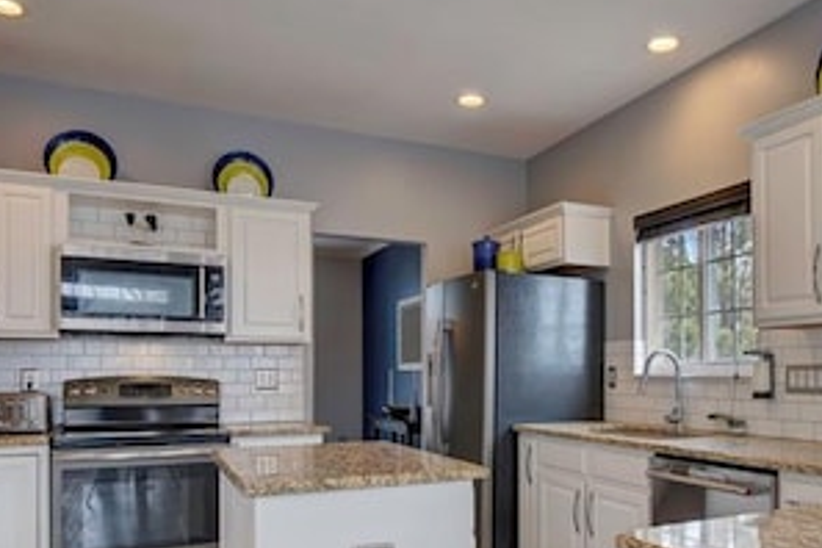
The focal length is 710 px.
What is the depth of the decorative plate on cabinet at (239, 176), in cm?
407.8
